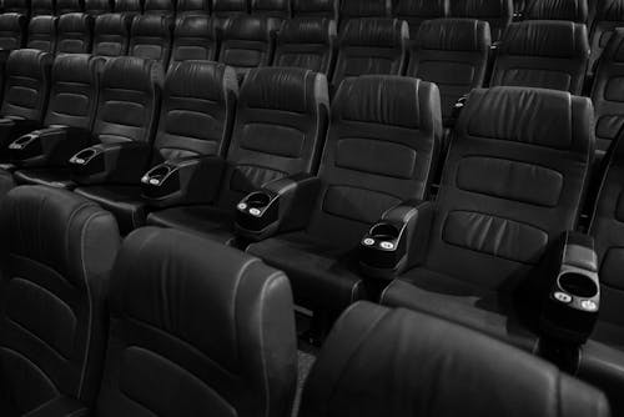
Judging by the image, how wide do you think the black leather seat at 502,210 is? about 50 cm
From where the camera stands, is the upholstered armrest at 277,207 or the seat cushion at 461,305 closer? the seat cushion
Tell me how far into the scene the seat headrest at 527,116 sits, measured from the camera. about 237 cm
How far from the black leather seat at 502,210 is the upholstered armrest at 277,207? about 83 cm
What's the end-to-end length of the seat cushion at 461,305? about 49 cm
